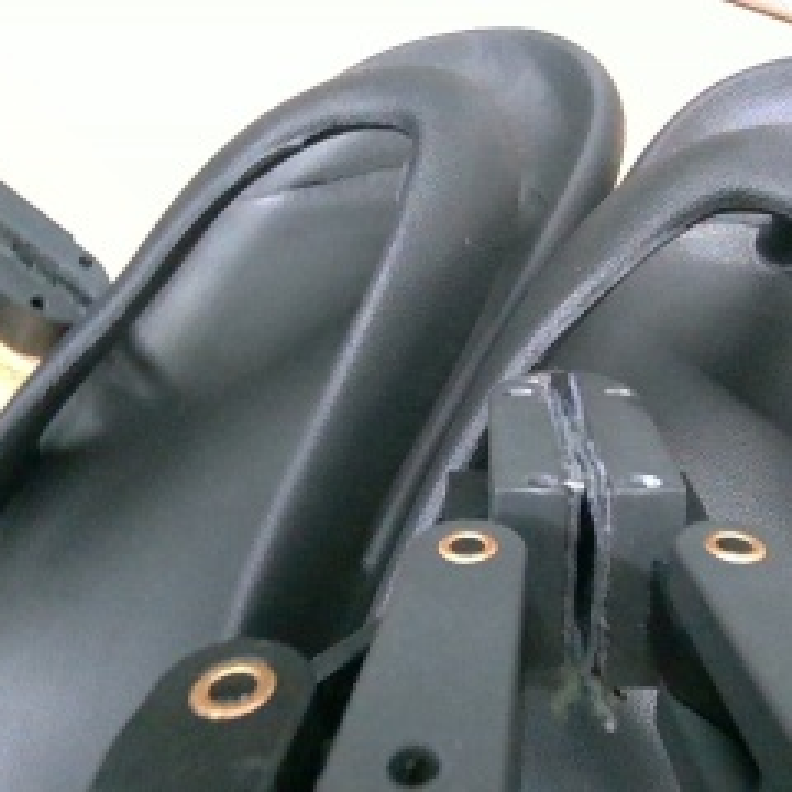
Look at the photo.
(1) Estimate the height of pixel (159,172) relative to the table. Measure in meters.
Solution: 0.000 m
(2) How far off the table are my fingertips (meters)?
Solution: 0.048 m
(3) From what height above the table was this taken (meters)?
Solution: 0.150 m
